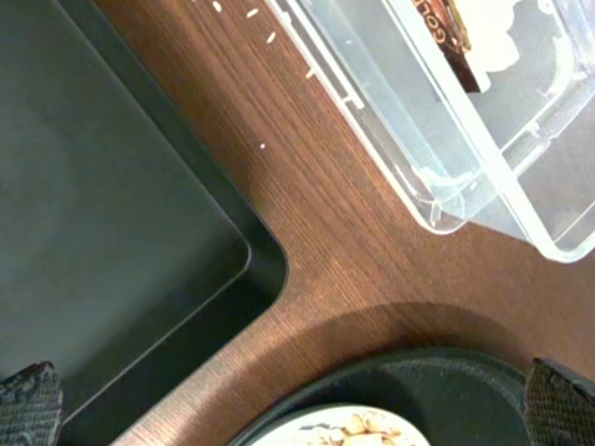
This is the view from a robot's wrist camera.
what's the forward distance to the shallow black tray located at x=49, y=236 from the fingertips along the tool axis
[A] 9 in [B] 6 in [C] 15 in
[B]
how much to nudge the hand left or right for the shallow black tray located at x=49, y=236
[A] 5 in left [B] 5 in right
[A]
